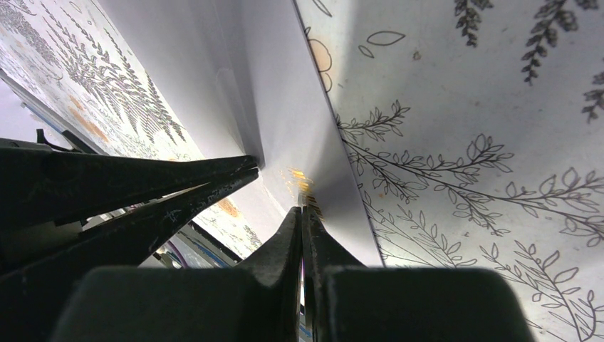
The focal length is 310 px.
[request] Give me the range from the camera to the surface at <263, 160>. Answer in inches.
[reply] about 5.7 in
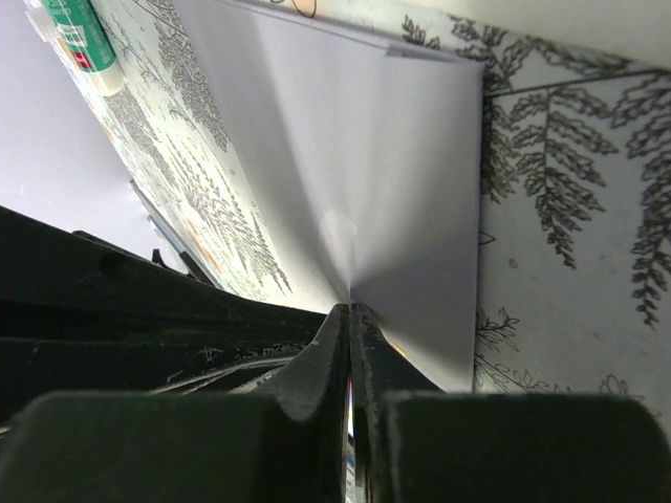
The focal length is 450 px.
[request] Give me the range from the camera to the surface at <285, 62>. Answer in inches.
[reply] about 4.0 in
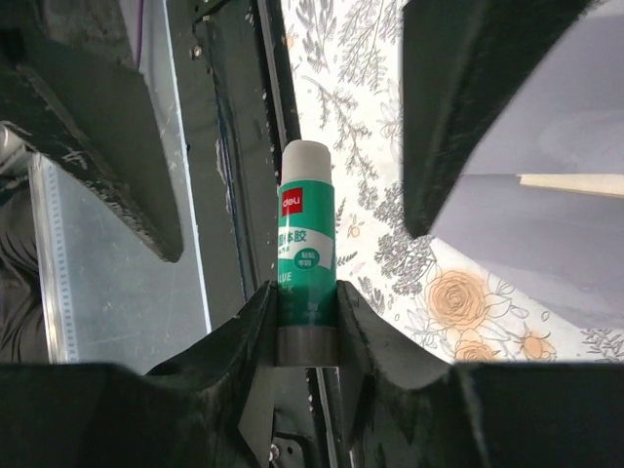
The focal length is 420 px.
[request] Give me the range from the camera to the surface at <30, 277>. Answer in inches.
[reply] about 34.6 in
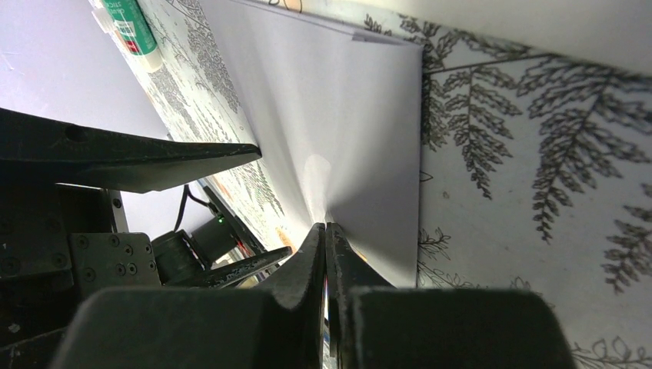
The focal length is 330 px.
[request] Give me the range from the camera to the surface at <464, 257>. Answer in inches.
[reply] about 3.4 in
